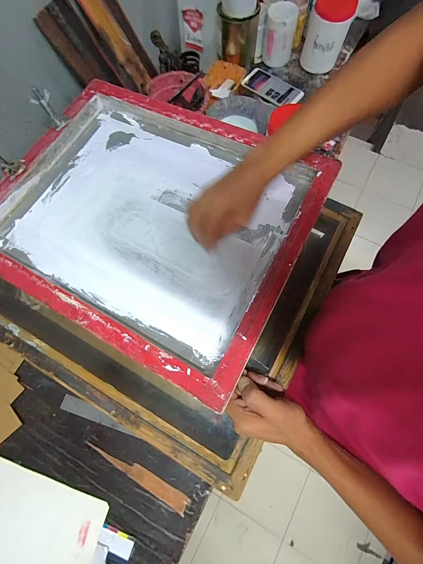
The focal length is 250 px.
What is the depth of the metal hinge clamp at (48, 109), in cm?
45.0
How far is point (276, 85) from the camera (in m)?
0.653
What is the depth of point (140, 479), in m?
0.475
